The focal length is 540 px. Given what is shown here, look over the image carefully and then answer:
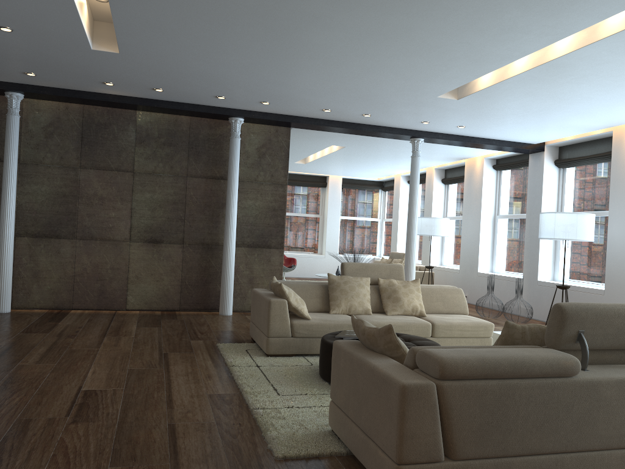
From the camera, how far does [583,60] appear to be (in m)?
5.04

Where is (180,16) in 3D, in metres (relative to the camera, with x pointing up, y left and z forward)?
(1.82, 1.10, 4.52)

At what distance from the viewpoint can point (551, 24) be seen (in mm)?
4271

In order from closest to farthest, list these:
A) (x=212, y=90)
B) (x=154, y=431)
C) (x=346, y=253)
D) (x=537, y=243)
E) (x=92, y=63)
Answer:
(x=154, y=431) < (x=92, y=63) < (x=212, y=90) < (x=537, y=243) < (x=346, y=253)

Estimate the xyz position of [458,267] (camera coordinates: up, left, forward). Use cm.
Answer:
(-76, -332, 1233)

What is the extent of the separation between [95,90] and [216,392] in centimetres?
483

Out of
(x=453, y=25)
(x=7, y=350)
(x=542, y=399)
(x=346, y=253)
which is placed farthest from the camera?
(x=346, y=253)

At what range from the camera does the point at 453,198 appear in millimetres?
12775

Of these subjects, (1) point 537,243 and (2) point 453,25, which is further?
(1) point 537,243

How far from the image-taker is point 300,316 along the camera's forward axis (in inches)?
214

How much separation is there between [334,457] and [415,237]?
6045mm

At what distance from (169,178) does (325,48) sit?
375 cm

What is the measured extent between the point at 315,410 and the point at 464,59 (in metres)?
3.53

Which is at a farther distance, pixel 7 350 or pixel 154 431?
pixel 7 350

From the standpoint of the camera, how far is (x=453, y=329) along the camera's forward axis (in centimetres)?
584

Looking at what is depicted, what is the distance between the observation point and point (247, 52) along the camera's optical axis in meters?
5.34

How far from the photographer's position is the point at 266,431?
3304 millimetres

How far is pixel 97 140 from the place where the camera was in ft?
25.2

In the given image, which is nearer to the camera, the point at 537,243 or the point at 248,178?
the point at 248,178

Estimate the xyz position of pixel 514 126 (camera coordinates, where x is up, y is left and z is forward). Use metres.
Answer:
(1.59, -2.96, 7.94)

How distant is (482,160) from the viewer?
435 inches

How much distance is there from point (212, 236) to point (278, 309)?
3.16 metres

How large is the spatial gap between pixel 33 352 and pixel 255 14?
3666 millimetres
